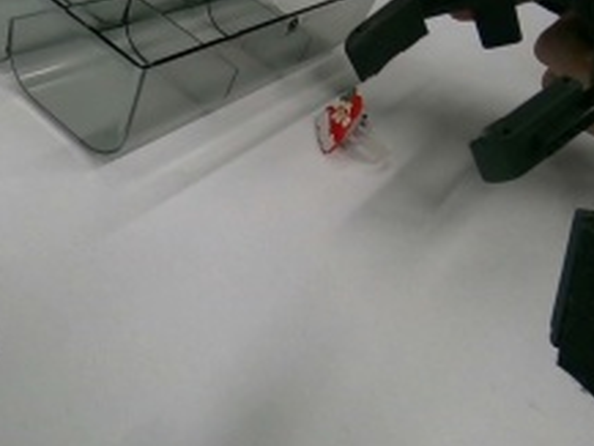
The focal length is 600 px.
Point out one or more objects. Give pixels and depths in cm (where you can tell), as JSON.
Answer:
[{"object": "box", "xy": [83, 94], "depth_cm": 19.2}, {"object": "ring", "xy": [340, 119]}]

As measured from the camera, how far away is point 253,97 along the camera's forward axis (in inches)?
10.76

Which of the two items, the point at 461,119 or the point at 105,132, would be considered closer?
the point at 105,132

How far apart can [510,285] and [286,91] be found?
0.130 meters

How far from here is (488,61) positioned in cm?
41.2

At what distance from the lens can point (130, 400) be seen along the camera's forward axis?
15.3cm

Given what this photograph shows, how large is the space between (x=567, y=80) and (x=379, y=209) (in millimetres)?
82

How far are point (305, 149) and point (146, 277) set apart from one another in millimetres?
107

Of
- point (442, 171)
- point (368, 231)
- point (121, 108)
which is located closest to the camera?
point (121, 108)

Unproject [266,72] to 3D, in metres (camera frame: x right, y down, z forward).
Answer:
(-0.014, -0.068, 0.267)

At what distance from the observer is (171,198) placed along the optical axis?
0.207 m

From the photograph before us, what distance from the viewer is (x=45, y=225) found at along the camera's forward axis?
0.177 metres

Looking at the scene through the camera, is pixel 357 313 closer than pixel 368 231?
Yes

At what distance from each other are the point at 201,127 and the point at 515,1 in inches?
5.83

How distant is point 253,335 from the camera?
184 mm

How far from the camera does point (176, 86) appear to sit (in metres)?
0.202

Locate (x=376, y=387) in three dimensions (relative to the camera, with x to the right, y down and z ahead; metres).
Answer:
(0.023, 0.050, 0.191)

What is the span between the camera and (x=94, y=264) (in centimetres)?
17.6
